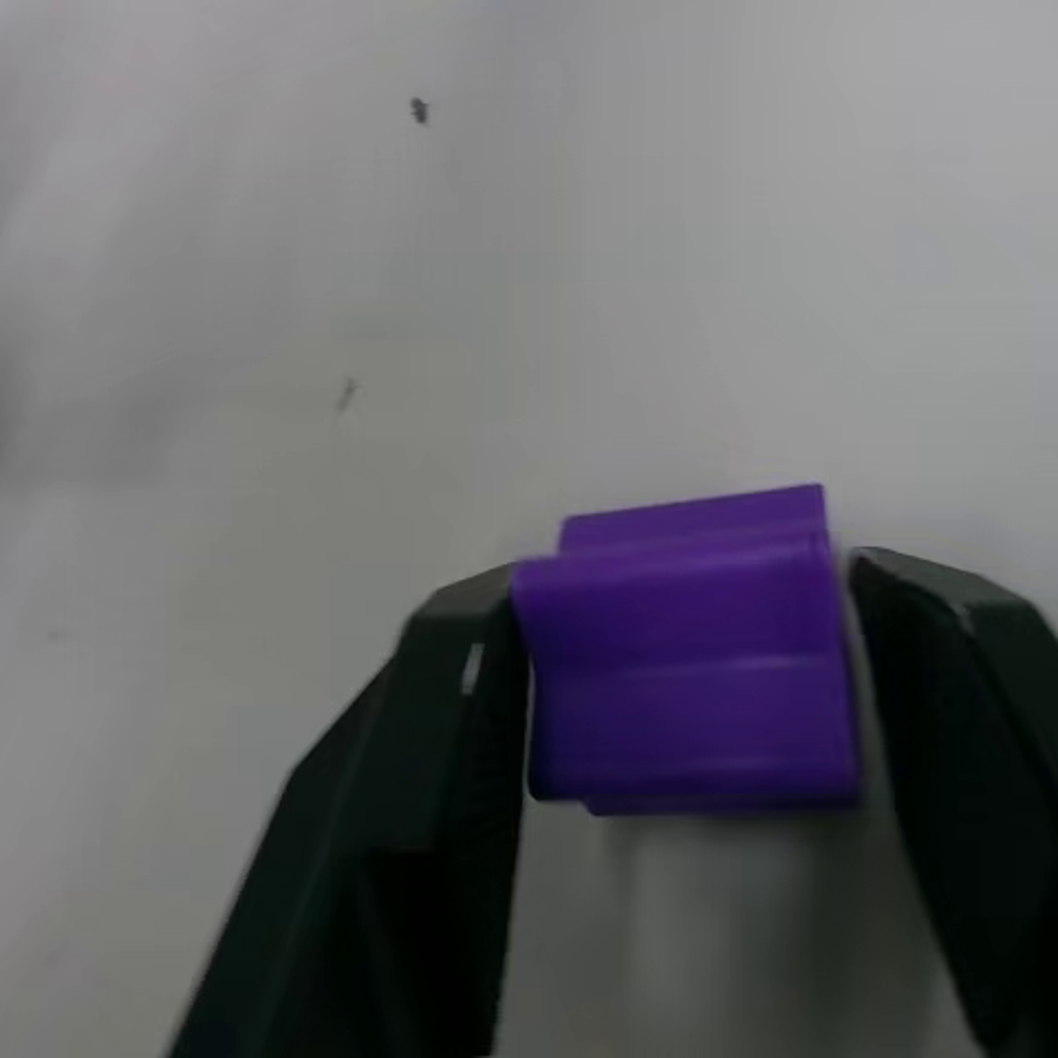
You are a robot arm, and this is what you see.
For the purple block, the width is 3 cm.
